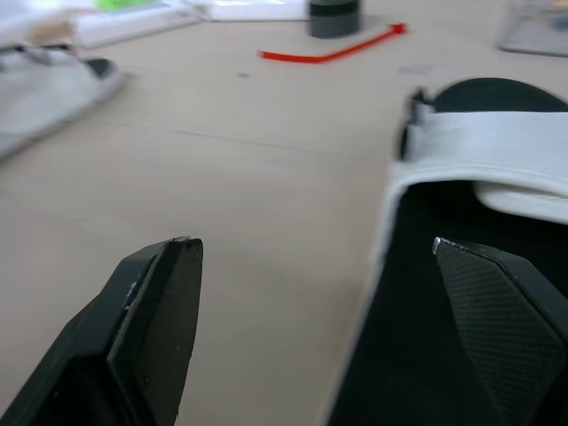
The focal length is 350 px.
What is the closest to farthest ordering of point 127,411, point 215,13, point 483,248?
1. point 127,411
2. point 483,248
3. point 215,13

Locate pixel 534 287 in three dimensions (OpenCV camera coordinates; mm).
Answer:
(49, 14, 67)

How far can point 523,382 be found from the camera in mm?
63

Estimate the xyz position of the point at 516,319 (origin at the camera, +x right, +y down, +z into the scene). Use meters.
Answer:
(0.044, 0.020, 0.065)

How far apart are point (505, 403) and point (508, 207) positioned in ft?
0.264

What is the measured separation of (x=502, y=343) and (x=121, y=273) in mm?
78

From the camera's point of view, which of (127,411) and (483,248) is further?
(483,248)

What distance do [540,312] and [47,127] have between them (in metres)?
0.377

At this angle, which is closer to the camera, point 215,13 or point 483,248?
point 483,248

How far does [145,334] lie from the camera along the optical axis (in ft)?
0.194

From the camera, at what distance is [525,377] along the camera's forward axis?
0.063 m

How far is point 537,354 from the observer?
0.197ft

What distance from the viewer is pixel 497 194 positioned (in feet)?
0.416

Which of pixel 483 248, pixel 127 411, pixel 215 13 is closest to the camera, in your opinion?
pixel 127 411

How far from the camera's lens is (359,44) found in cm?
37.3

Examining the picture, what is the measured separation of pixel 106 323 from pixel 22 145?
33.8cm

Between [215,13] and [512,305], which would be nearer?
[512,305]

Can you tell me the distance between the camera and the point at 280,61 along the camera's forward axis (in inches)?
14.50

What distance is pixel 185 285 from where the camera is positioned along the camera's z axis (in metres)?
0.081

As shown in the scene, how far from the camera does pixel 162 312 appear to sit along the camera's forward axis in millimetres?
66

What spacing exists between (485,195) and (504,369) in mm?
76

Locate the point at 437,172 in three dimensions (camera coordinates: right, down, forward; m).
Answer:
(0.056, -0.016, 0.127)

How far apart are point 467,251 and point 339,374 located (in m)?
0.059
